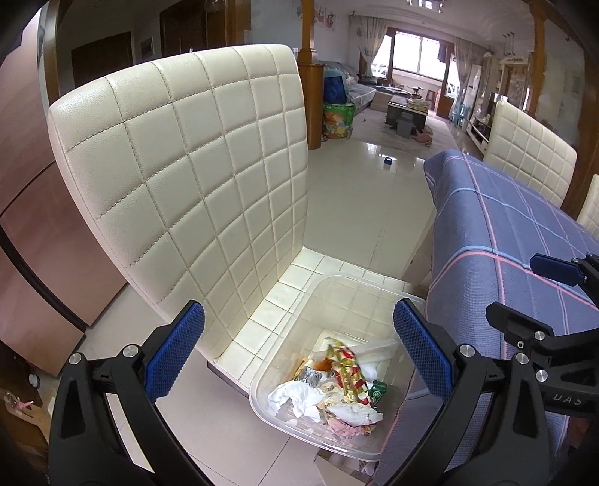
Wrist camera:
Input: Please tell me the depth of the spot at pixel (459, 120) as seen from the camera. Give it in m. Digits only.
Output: 3.712
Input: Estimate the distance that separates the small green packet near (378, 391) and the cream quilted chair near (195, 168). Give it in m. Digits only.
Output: 0.436
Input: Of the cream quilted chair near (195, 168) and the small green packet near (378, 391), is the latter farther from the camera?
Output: yes
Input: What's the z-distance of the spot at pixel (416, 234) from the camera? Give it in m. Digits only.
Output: 1.361
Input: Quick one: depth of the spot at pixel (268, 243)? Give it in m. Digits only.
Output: 0.446
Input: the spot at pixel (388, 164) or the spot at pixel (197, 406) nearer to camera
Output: spot at pixel (197, 406)
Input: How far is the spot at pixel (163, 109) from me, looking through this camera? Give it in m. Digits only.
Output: 0.177
